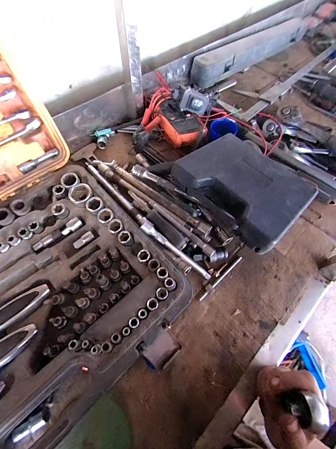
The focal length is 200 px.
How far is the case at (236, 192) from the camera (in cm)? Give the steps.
Endpoints: (186, 154), (283, 236)
Actual span ≈ 24.7 cm
Apparent span = √((283 − 186)² + (236 − 154)²) = 127 px
Distance from the camera = focal length × actual span / apparent span = 200 × 24.7 / 127 = 38.9 cm
